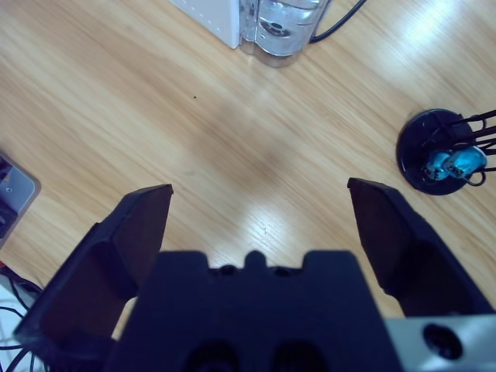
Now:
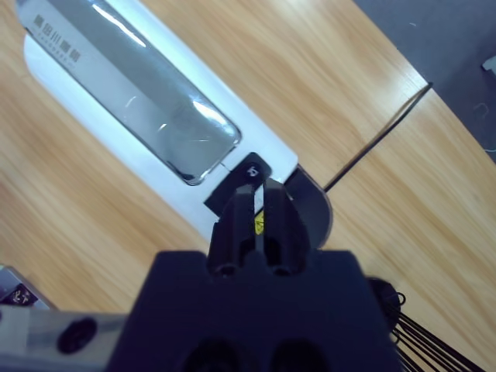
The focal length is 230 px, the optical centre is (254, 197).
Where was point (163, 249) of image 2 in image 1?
[163, 91]
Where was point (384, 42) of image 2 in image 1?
out of view
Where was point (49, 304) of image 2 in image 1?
[27, 173]
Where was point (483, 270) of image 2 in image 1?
out of view
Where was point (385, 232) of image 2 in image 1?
[445, 55]
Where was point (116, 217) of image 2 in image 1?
[101, 55]
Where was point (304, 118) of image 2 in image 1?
out of view
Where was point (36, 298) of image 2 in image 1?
[8, 164]
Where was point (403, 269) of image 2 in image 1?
[473, 102]
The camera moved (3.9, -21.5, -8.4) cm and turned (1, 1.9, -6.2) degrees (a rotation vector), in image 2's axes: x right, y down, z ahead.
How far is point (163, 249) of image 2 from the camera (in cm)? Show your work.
In image 1: (163, 91)
Lens distortion: small
Corrected for the turn = (163, 91) rotated by (-1, -1.9, 6.2) degrees = (167, 85)
Shift in y = 85 − 249 = -164 px
Pixels from centre = 85 − 197 = -112 px
Depth = (focal length × move down − pixels from centre × move ahead) ÷ shift = (230 × (-21.5) − (-112) × (-8.4)) ÷ (-164) = (-4945 − 940.8) ÷ (-164) = -5885.8 ÷ (-164) = 35.9 cm
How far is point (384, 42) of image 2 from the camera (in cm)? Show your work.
In image 1: out of view, so can't triangulate
Estimated depth ≈ 38.6 cm
